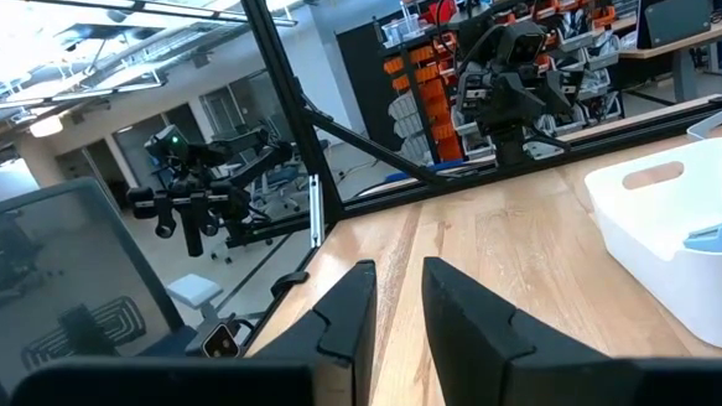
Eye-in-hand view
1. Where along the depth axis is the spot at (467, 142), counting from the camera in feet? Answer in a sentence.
The depth at the spot at (467, 142) is 8.1 ft.
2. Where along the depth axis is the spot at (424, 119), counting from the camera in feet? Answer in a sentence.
The depth at the spot at (424, 119) is 9.1 ft.
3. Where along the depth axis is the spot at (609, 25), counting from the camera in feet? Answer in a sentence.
The depth at the spot at (609, 25) is 6.7 ft.
